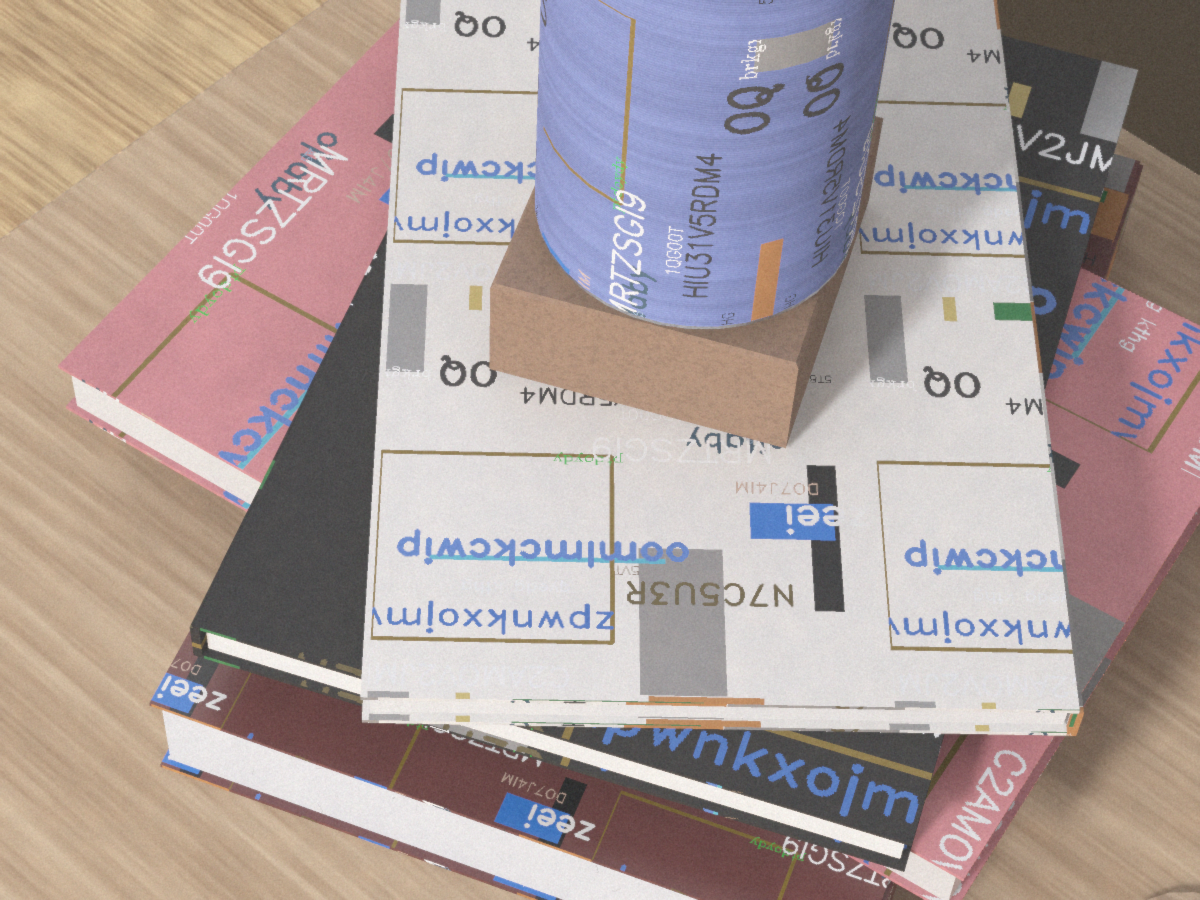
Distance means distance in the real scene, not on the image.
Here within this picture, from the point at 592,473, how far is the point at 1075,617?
0.344ft

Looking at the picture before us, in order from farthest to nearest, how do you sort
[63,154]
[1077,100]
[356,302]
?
1. [63,154]
2. [1077,100]
3. [356,302]

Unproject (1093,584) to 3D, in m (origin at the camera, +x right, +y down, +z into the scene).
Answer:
(0.103, 0.028, 0.579)

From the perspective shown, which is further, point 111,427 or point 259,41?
point 259,41

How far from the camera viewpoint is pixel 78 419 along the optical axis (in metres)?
0.65

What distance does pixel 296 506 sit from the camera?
1.865 ft

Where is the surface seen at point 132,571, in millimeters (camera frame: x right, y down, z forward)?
(-105, 27, 621)

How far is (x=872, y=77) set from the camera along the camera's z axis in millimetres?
514

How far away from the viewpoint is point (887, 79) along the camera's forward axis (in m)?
0.63

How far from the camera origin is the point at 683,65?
488mm

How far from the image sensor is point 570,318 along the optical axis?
55.7 centimetres

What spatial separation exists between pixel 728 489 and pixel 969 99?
0.412 feet

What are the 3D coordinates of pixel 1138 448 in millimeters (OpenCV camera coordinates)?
(117, 0, 600)

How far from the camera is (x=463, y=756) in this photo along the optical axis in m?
0.57

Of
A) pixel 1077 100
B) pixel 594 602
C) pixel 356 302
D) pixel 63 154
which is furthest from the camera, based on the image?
pixel 63 154

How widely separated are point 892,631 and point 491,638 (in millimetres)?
79

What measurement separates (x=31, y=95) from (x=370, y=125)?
105.2 cm

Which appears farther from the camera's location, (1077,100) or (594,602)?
(1077,100)

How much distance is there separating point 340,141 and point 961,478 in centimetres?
17.4

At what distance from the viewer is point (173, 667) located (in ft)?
1.89

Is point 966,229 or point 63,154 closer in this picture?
point 966,229

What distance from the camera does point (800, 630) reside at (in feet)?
1.78

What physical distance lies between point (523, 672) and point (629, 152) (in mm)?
103
